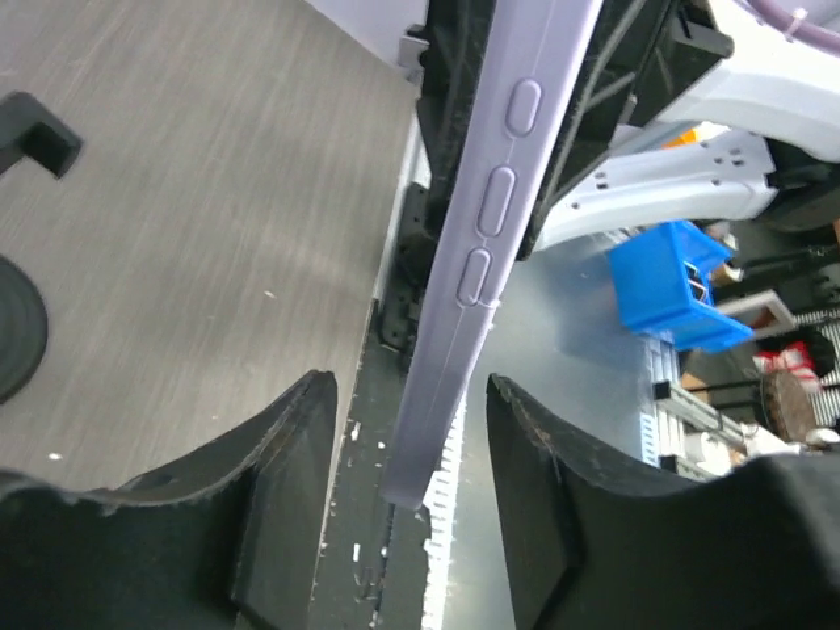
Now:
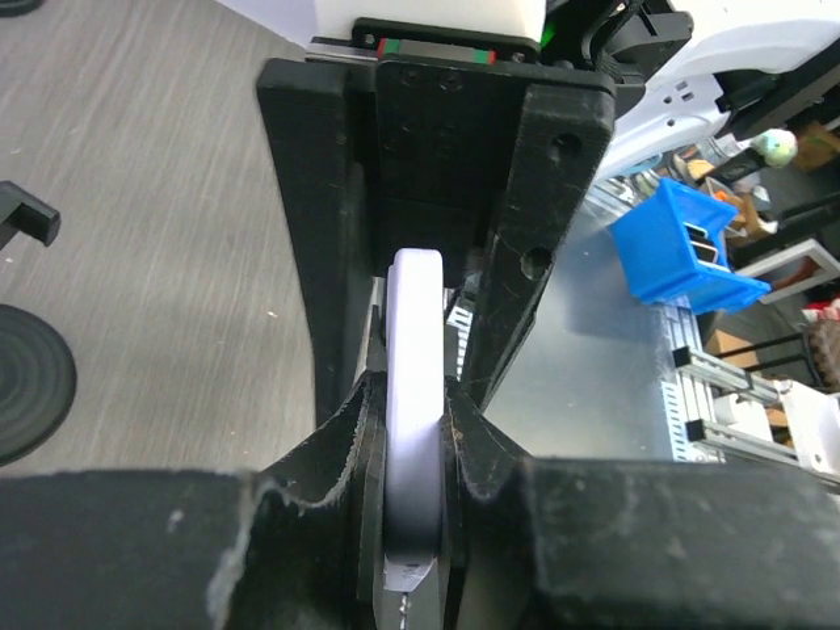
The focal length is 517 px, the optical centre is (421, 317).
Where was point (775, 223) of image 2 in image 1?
[739, 271]
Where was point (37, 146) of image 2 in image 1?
[31, 71]
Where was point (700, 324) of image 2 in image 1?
[680, 361]
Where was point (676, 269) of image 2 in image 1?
[670, 303]
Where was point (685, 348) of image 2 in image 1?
[666, 382]
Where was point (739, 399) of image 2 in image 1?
[709, 439]
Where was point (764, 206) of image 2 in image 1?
[731, 253]
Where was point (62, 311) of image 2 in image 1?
[39, 259]
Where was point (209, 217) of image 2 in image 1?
[213, 180]
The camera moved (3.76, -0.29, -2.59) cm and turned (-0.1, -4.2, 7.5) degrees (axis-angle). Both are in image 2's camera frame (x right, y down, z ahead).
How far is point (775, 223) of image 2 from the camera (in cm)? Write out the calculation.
In image 1: (739, 271)
Lens distortion: small
With the camera's turn undone = (739, 271) rotated by (0.1, 4.2, -7.5) degrees = (784, 222)
Disparity in x = 784 − 775 = 9 px, too small to triangulate
Depth by eye ≈ 320.0 cm
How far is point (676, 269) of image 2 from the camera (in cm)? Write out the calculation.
In image 1: (670, 303)
Lens distortion: small
With the camera's turn undone = (670, 303) rotated by (0.1, 4.2, -7.5) degrees = (714, 265)
Disparity in x = 714 − 676 = 38 px
Pixels from centre = 714 − 421 = 293 px
Depth = (focal length × move right − pixels from centre × move ahead) / disparity = (517 × 3.76 − 293 × (-2.59)) / 38 = (1943.92 − (-758.87)) / 38 = 2702.79 / 38 = 71.1 cm
